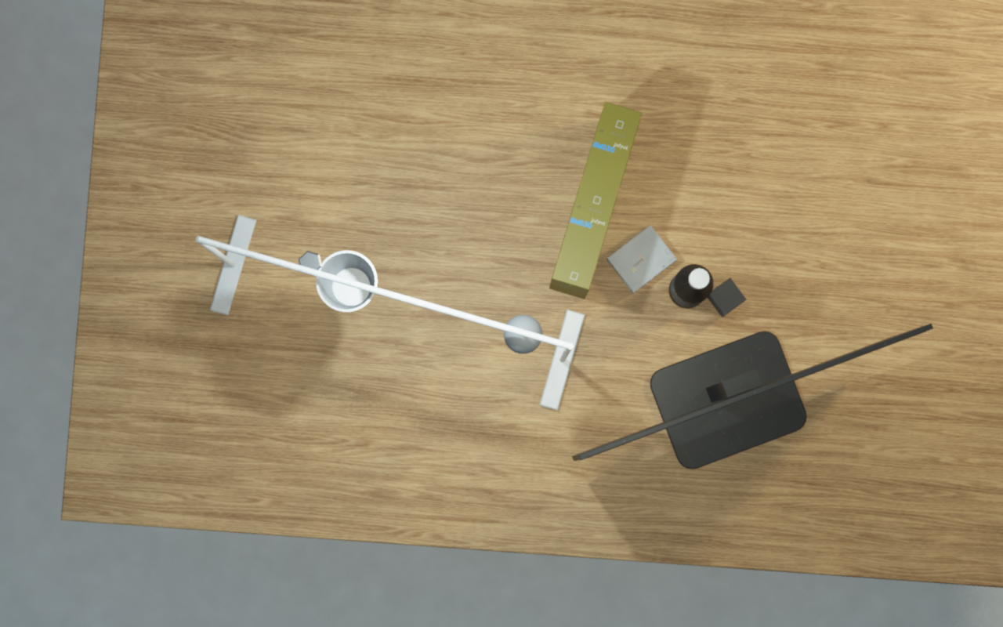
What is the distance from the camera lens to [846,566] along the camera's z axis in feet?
12.026

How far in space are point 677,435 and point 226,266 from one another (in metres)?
0.774

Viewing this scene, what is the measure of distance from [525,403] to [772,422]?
39.6cm

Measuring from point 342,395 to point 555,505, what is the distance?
385 mm

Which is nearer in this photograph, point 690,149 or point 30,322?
point 690,149

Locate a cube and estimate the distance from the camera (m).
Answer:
(726, 297), 3.650 m

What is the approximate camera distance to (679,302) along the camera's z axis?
3633mm

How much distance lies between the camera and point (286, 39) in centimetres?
372.3

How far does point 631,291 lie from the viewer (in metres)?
3.688

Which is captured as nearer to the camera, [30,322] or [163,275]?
[163,275]

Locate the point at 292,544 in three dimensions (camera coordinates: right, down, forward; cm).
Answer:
(-40.3, 44.5, 442.1)

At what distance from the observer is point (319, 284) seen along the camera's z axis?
130.10 inches

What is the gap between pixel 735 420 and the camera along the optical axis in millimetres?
3671

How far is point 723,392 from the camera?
135.14 inches

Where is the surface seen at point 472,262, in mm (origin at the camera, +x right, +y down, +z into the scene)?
(-46, -83, 3698)

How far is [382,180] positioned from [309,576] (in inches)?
40.44

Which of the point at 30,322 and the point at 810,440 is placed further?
the point at 30,322

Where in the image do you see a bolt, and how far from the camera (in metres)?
[310, 260], 3.297 metres

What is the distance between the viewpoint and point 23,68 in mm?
4483
